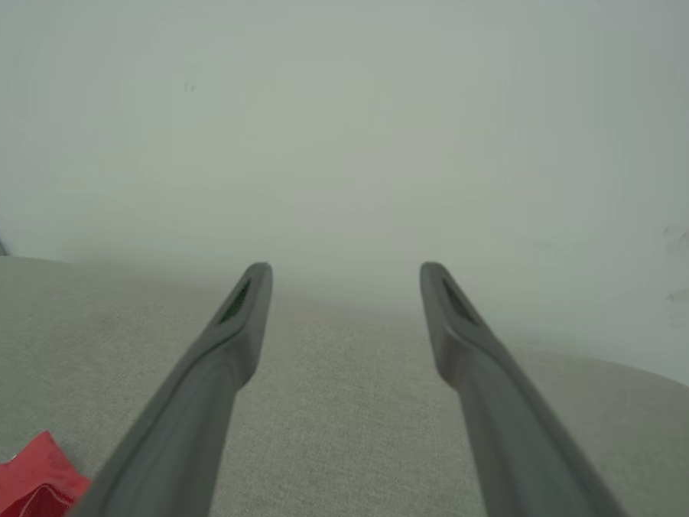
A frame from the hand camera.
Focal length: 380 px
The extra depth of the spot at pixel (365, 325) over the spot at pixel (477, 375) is fifteen inches.
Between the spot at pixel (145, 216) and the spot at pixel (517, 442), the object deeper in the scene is the spot at pixel (145, 216).
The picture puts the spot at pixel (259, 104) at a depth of twenty-two inches.
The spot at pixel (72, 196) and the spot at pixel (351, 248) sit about twenty-four inches from each other.
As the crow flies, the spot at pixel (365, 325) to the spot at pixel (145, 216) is twenty inches.
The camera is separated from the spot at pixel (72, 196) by thirty inches.
